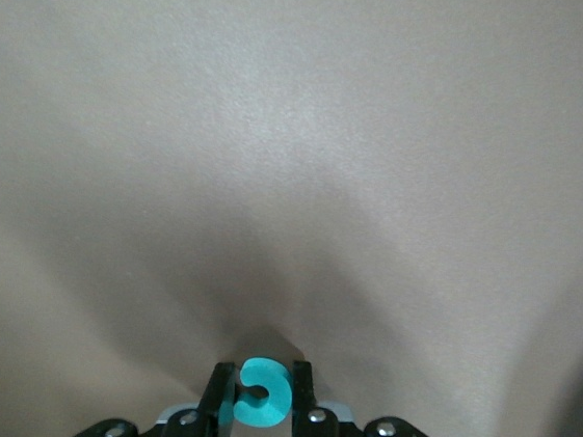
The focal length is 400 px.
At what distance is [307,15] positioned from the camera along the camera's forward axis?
147 millimetres

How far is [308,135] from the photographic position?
0.150 metres

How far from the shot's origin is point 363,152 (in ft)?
0.497

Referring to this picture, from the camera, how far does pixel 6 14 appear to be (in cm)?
14.2

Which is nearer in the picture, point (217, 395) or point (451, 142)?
point (217, 395)

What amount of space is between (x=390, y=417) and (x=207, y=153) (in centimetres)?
10.6

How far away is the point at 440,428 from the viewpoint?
0.160 metres

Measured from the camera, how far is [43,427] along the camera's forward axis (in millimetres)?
153

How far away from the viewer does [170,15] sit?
14.5 centimetres

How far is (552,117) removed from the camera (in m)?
0.154

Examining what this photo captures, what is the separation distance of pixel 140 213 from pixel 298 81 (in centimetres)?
7.6

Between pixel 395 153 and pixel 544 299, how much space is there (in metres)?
0.084

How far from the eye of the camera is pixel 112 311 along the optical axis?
0.496 ft

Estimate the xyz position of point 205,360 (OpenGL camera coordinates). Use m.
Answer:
(-0.034, -0.056, -0.154)

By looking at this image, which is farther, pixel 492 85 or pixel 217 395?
pixel 492 85

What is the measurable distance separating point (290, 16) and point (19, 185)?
117 mm

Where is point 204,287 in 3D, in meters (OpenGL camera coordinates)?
(-0.033, -0.026, -0.152)

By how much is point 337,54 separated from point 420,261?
0.083m

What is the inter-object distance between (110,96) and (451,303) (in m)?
0.150

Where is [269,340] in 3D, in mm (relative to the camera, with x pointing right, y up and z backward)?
(-9, -48, -155)

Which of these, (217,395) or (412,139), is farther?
(412,139)
